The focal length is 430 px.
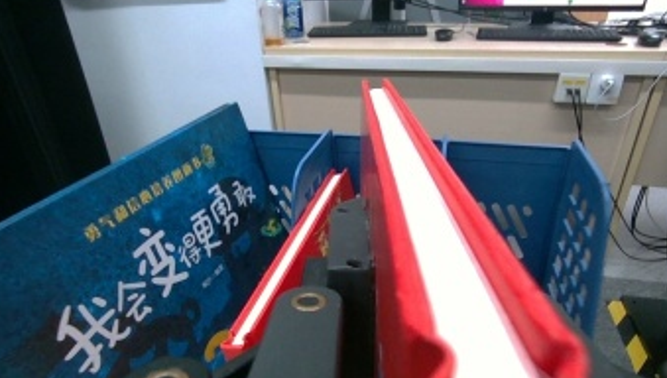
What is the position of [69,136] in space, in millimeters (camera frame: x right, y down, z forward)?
(-893, -176, 1492)

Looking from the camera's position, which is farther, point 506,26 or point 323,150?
point 506,26

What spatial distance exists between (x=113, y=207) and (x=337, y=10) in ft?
6.317

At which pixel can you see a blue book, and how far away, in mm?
(103, 296), 209 mm

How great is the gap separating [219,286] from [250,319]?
10.8cm

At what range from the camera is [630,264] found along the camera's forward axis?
4.803 feet

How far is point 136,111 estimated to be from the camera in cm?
169.9

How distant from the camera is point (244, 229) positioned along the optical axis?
31.3cm

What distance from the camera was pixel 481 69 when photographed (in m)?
1.273

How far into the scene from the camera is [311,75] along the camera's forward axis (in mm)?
1446

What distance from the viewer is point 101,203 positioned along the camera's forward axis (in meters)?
0.213

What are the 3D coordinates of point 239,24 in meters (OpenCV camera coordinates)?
(-0.306, -0.535, 1.429)

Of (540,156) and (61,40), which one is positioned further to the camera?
(61,40)

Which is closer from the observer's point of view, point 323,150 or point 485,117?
point 323,150

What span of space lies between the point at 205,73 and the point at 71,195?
143.8cm

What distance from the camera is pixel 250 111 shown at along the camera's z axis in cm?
156.3

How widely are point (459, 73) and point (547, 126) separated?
1.064ft

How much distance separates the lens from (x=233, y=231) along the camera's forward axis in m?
0.302
